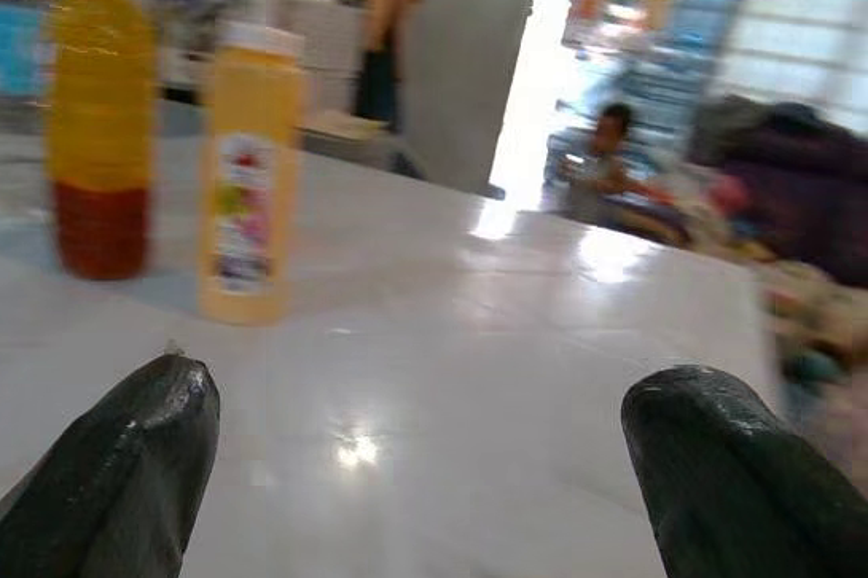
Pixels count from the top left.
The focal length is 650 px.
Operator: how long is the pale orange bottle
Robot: approx. 16.3 cm
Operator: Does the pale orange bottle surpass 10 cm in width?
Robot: no
